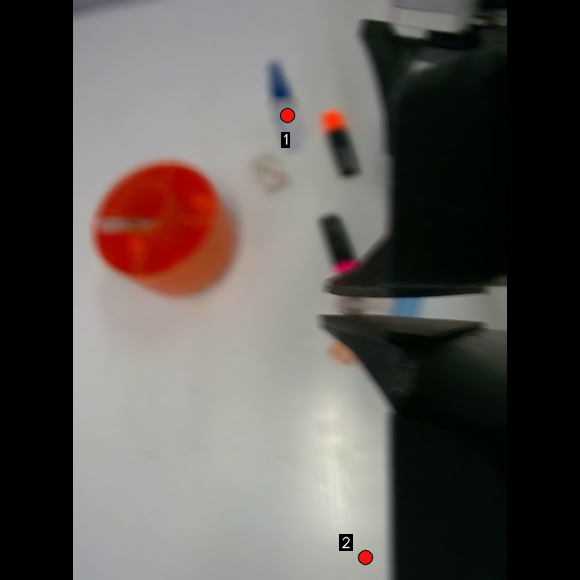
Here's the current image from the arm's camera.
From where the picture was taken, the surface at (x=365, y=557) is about 34.7 cm away.
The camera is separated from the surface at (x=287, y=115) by 44.8 cm.
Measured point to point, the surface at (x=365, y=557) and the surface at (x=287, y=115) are 50.1 cm apart.
